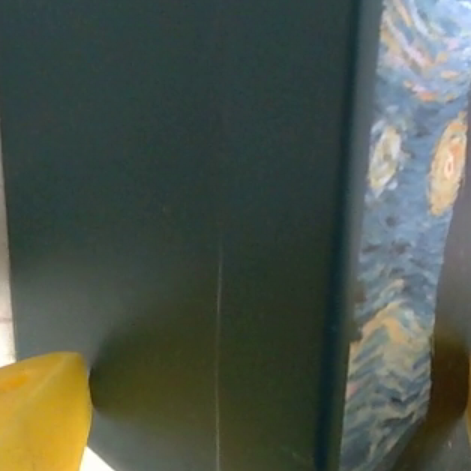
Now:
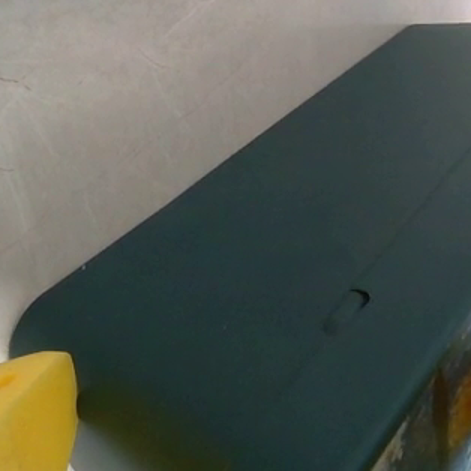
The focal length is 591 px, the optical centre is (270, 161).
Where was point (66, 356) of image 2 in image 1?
on the gripper
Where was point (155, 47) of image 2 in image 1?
out of view
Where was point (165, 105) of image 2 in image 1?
out of view
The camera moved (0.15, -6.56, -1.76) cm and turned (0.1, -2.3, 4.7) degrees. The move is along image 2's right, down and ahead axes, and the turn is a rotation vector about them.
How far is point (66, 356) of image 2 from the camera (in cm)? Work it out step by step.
Match in image 1: it moves with the camera, so can't triangulate
Estimated depth ≈ 8.9 cm
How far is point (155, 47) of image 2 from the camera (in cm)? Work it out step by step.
Match in image 1: out of view, so can't triangulate
Estimated depth ≈ 12.6 cm
